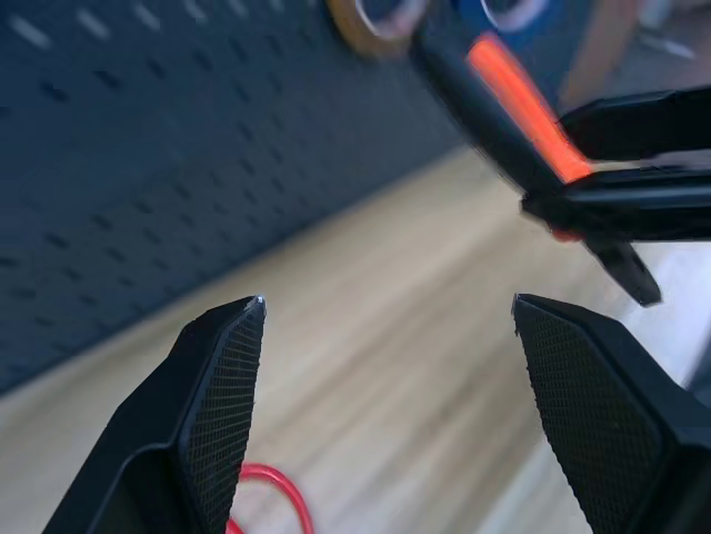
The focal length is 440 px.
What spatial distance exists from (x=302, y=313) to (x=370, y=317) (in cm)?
4.8

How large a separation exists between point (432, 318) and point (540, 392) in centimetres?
22.9

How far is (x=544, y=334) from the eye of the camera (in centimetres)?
9.2

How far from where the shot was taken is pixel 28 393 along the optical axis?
0.250 meters

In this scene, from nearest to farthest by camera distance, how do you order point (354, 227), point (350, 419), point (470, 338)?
1. point (350, 419)
2. point (470, 338)
3. point (354, 227)

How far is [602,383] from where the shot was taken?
0.229 feet

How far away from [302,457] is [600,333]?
0.203 meters

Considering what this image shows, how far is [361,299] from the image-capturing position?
32.7 cm

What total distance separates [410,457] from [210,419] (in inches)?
8.14

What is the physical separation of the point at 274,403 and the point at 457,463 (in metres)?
0.111

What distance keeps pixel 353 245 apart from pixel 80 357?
8.13 inches

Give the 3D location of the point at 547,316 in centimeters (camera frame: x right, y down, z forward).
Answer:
(4.0, 1.0, 9.2)

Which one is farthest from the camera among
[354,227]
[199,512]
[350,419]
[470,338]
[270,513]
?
[354,227]

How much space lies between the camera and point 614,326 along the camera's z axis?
0.078 metres

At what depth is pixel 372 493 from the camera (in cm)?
23.3

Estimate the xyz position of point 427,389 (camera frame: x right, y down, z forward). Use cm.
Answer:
(4.6, 7.8, 28.0)

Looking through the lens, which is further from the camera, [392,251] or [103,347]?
[392,251]

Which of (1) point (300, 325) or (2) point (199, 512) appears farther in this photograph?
(1) point (300, 325)

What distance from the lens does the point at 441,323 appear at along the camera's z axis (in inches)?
12.59

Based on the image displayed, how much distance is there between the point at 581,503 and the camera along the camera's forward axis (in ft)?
0.247

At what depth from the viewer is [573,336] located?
79 mm

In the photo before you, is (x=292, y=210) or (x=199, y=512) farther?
(x=292, y=210)

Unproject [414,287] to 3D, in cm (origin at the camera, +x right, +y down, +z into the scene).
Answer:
(4.7, 1.5, 34.0)
